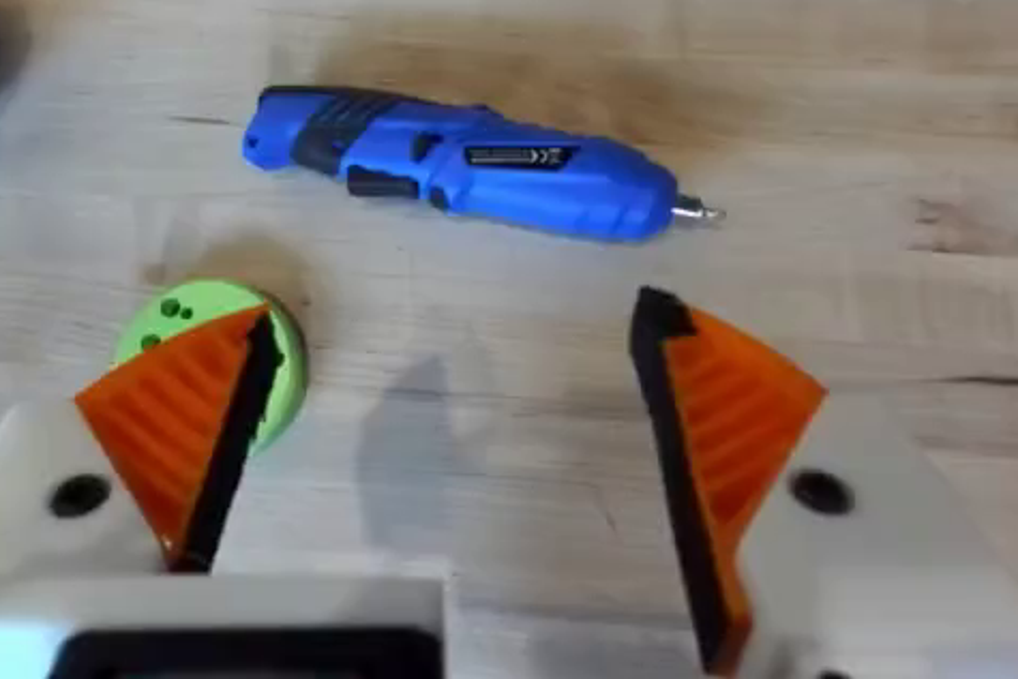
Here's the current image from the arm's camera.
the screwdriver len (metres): 0.226
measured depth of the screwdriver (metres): 0.363
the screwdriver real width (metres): 0.052
